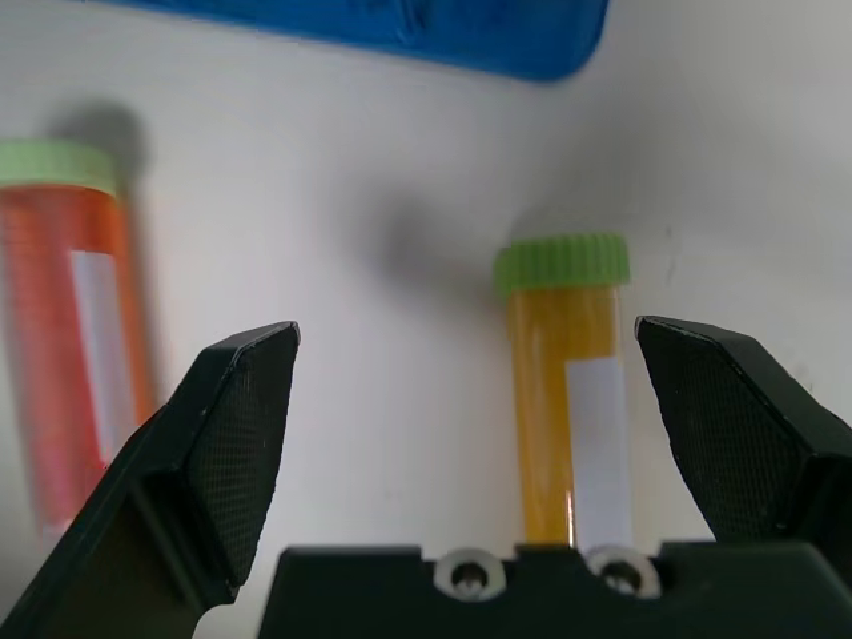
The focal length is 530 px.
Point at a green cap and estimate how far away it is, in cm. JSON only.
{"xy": [578, 258], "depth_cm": 13.0}
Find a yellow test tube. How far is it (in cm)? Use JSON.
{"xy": [557, 282], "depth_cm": 13.2}
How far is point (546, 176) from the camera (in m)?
0.149
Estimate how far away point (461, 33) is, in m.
0.145
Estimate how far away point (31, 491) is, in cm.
15.2
